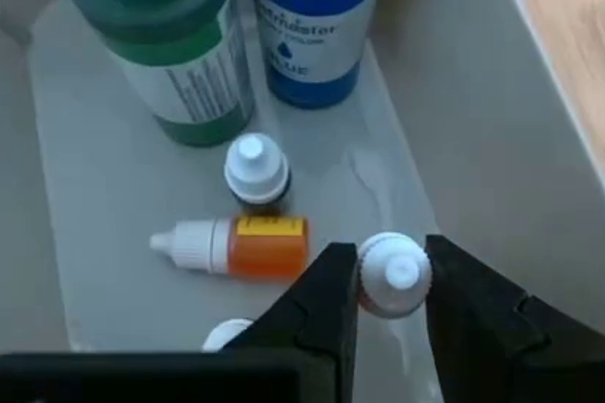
1. To bring the small white-capped bottle at (394, 259) to the orange bottle at (247, 246), should the robot move it toward the left or the right side of the image?
left
2. Is the orange bottle at (247, 246) narrow enough to fit in a gripper that opens to 0.035 m?
yep
3. quick depth q: does the small white-capped bottle at (394, 259) need to go farther from the cam or closer to the cam to get to the orange bottle at (247, 246)?
farther
